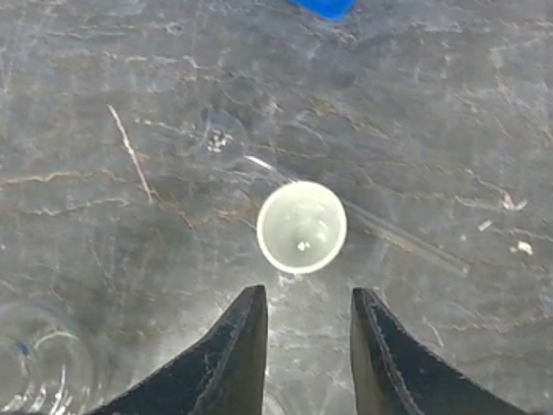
What's the distance to the surface at <265, 37> from the camera position?
14.7 inches
The surface at <451, 401> or the surface at <306, 128>: which one is nearer the camera?
the surface at <451, 401>
i need the depth for the surface at <191, 193>
14.2 inches
Assess if the surface at <0, 8> is at a larger distance from the camera than the surface at <408, 180>. Write 1 for yes and 0 for no.
1
Would you say the surface at <504, 70> sits under 30 inches away from the camera? Write 1 for yes and 0 for no.
1
How far do you reckon the surface at <504, 70> is from the surface at <451, 401>?
11.7 inches
